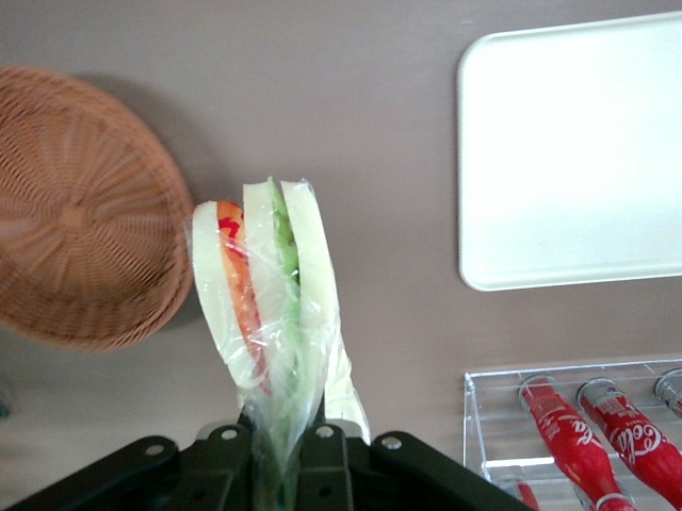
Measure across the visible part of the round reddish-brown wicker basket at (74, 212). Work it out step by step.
Actual size ≈ 27.6 cm
Opposite edges: (96, 87), (96, 348)
Apparent size = 348 - 87 = 261 px
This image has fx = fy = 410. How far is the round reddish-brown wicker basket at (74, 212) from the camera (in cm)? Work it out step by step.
Distance from the camera = focal length · actual size / apparent size = 410 · 27.6 / 261 = 43.4 cm
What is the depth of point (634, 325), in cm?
49.6
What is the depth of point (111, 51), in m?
0.403
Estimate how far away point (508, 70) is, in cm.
40.0
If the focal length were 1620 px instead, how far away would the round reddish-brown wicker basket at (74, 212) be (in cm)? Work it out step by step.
Distance from the camera = focal length · actual size / apparent size = 1620 · 27.6 / 261 = 171.3 cm
